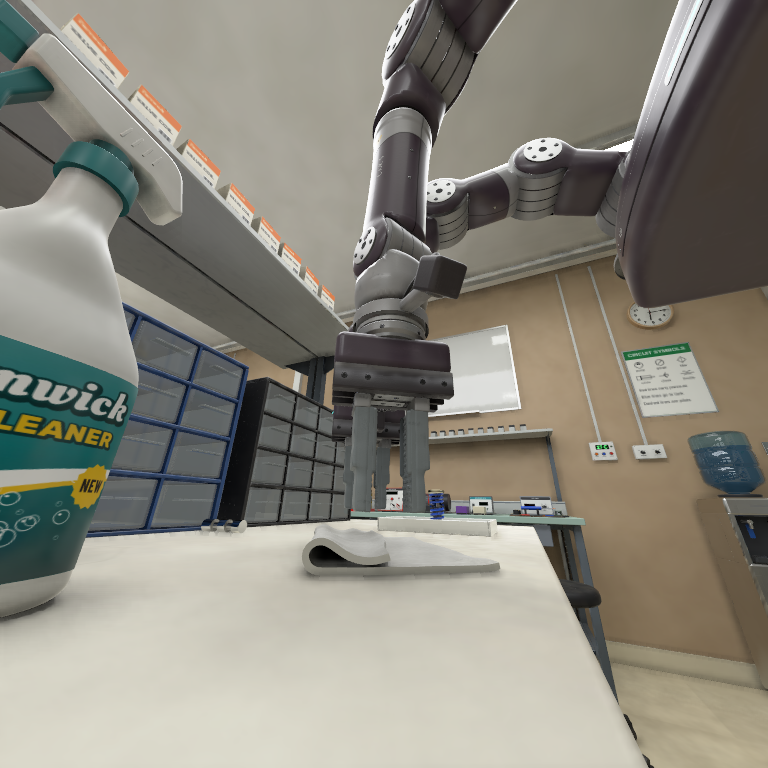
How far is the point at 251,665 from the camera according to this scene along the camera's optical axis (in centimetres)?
8.2

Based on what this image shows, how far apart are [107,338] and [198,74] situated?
8.200 feet

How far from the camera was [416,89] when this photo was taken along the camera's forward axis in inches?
12.59

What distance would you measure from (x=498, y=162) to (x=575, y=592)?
2601 mm

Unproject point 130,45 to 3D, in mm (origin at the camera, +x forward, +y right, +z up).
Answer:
(1579, -1362, 1819)

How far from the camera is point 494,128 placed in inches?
74.45

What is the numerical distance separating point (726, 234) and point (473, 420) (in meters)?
2.601

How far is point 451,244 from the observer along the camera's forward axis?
20.62 inches

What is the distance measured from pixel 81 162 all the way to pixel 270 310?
811mm

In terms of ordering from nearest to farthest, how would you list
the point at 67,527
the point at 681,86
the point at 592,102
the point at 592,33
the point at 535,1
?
the point at 67,527 < the point at 681,86 < the point at 535,1 < the point at 592,33 < the point at 592,102

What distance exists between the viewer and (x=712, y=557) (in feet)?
6.131

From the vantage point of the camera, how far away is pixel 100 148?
6.53 inches

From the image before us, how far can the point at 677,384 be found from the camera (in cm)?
225.1

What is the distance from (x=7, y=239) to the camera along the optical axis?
4.95 inches

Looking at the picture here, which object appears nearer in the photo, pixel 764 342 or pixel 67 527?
pixel 67 527

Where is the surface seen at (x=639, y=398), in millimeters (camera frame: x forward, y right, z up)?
(2317, 2015, -114)

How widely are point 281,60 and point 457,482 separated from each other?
3.114 metres

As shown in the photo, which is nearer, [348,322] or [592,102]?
[592,102]

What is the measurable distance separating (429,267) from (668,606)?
287.0 centimetres

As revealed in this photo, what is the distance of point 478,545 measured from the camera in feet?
1.164

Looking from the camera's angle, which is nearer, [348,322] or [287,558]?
[287,558]

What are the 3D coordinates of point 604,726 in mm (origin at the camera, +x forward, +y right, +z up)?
(61, 46, -72)

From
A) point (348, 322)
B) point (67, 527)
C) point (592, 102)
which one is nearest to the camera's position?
point (67, 527)
